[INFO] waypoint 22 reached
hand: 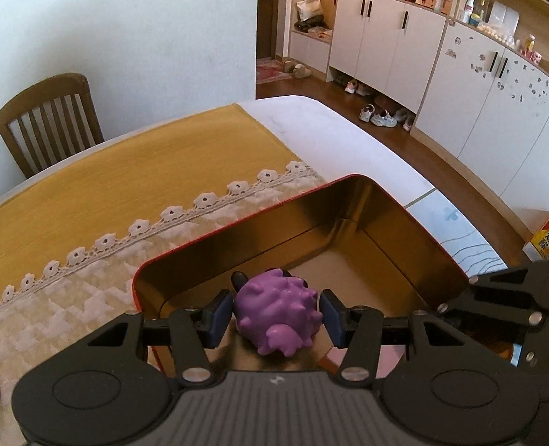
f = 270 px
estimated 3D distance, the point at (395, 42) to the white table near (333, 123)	178.7 cm
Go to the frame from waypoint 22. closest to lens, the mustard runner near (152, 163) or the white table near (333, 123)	The mustard runner
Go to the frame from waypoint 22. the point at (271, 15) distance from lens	222.2 cm
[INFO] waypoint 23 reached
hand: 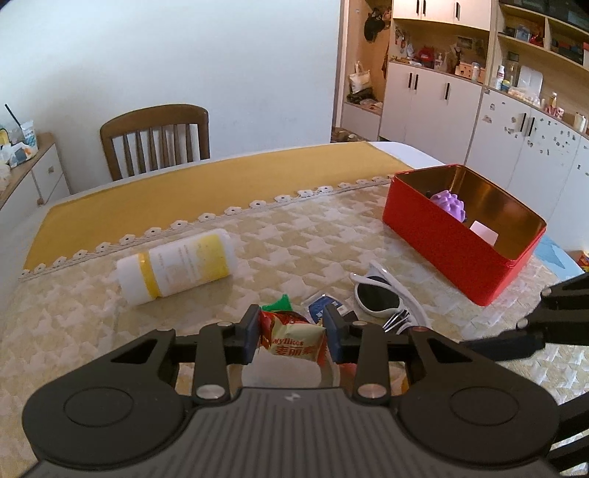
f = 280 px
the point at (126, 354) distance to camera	7.4 cm
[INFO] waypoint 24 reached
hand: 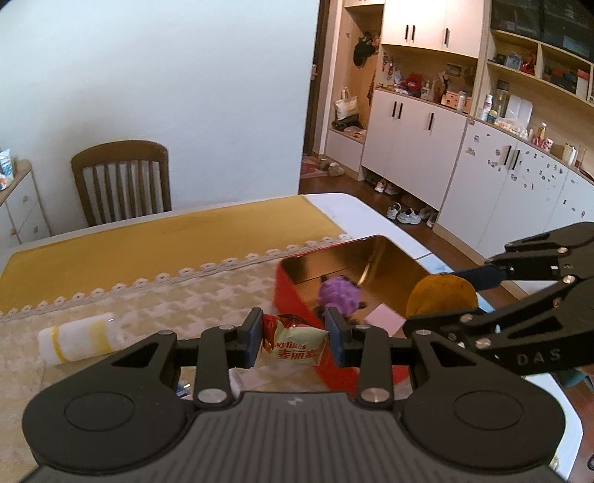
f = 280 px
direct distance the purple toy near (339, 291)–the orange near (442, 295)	17.0 cm
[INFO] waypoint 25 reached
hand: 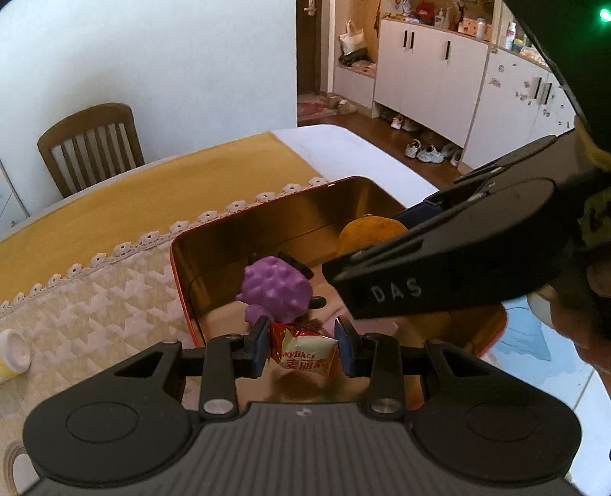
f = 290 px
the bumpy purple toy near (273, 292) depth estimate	18.3 cm
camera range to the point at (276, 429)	5.1 cm
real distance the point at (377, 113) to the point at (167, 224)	256.6 cm
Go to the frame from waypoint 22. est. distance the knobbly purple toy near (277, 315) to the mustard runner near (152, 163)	24.4 cm
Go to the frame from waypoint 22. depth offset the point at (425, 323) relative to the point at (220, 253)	-9.3 cm
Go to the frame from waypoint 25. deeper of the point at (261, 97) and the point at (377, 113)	The point at (377, 113)
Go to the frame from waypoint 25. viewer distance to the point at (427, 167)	180.3 cm
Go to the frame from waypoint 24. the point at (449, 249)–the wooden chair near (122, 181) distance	212.9 cm
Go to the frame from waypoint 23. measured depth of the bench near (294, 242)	30.4 cm
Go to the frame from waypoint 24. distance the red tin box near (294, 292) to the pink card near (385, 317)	12.6 cm
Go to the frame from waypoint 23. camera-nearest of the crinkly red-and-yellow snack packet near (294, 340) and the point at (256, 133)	The crinkly red-and-yellow snack packet near (294, 340)
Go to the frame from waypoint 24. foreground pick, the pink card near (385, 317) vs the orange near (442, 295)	The orange
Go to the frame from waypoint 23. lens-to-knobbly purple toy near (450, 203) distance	29.5 cm
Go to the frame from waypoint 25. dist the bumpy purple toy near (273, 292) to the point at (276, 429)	13.3 cm
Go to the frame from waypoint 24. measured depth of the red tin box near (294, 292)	29.4 cm
